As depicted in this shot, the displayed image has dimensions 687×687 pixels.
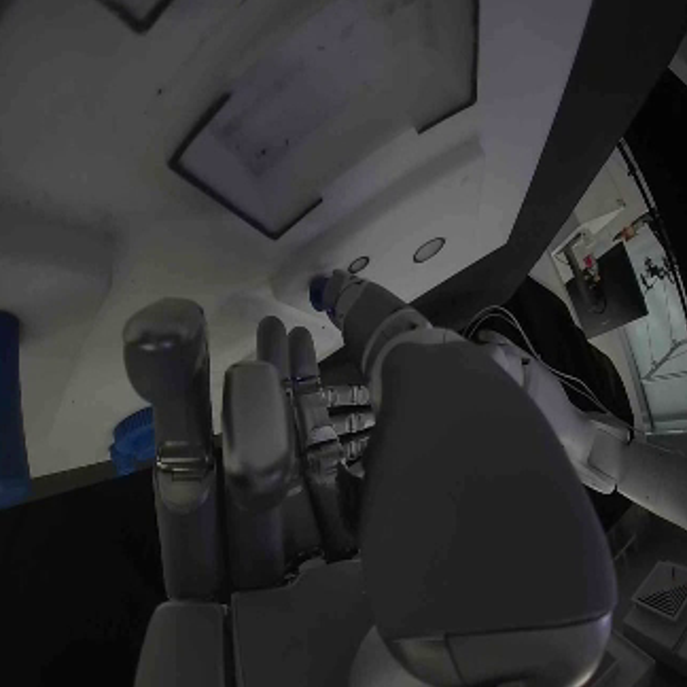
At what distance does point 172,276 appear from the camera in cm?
10.0

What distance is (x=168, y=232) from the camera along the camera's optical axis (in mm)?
82

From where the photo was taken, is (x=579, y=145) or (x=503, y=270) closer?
(x=579, y=145)

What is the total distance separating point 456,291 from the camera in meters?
0.330

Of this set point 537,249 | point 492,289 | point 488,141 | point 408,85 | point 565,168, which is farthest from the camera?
point 492,289

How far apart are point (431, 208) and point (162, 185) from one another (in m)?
0.113

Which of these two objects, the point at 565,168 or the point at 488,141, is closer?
the point at 488,141

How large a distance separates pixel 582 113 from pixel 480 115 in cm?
8.0

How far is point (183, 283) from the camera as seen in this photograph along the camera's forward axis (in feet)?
0.347

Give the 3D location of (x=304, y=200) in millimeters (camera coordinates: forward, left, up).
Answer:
(77, 11, 32)

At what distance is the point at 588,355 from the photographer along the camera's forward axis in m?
1.106

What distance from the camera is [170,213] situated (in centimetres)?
7.7

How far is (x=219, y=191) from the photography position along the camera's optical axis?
0.194 feet

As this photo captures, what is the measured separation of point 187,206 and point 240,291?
0.180ft

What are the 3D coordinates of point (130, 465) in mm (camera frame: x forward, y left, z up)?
(193, 181, -74)

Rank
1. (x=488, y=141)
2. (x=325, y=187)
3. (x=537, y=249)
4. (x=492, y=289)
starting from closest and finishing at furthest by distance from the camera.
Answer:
(x=325, y=187) → (x=488, y=141) → (x=537, y=249) → (x=492, y=289)

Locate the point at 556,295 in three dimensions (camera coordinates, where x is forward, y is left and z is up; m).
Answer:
(1.226, -1.104, 0.235)

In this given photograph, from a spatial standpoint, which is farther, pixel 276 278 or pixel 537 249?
pixel 537 249

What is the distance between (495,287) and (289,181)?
0.428 meters

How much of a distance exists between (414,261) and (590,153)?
0.156m

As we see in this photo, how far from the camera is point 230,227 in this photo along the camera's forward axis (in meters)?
0.097

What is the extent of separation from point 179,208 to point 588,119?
20.5 centimetres

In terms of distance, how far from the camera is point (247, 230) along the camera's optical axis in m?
0.102
